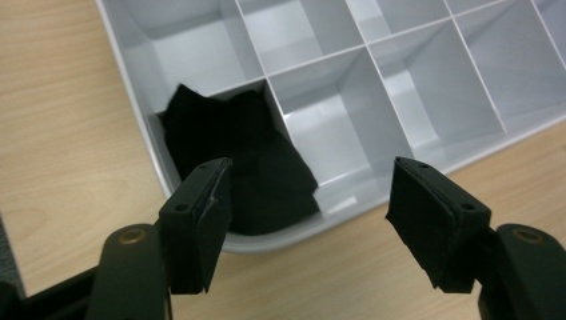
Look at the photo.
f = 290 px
**Question:** Measure how far the spot at (422,183) and the black cloth at (243,163) are from each other. Give it in cm.
**Answer:** 10.9 cm

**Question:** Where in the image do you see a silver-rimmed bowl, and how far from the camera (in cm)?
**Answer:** I can't find the silver-rimmed bowl in this picture.

